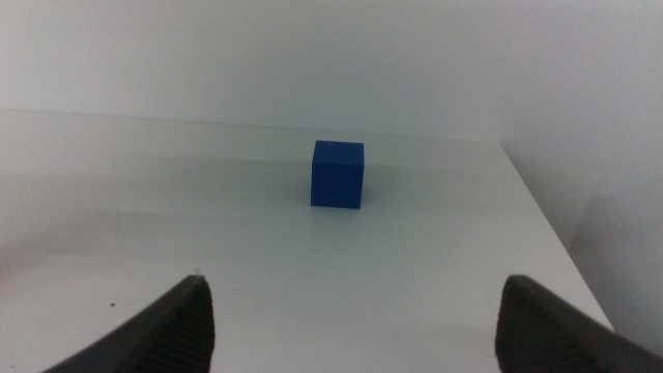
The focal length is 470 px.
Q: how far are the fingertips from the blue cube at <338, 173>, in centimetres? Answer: 34.0 cm
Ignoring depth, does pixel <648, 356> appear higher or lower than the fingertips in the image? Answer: lower
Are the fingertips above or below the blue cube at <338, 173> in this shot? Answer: below
